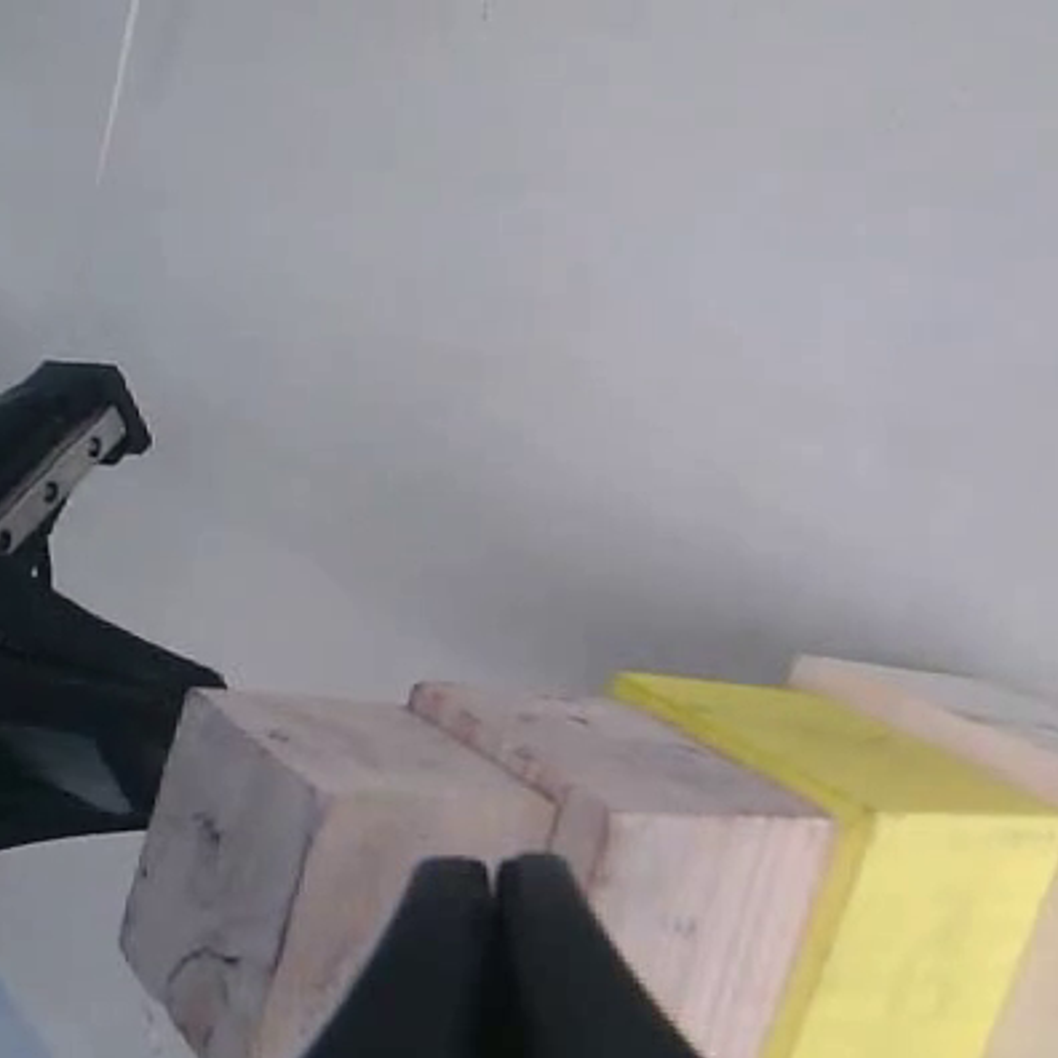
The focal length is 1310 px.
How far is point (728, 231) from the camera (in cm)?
42.9
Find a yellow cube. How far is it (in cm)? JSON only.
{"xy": [947, 856], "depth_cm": 22.4}
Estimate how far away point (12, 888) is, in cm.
79.4
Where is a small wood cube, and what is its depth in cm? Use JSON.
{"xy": [300, 813], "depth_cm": 16.1}
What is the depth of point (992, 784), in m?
0.247
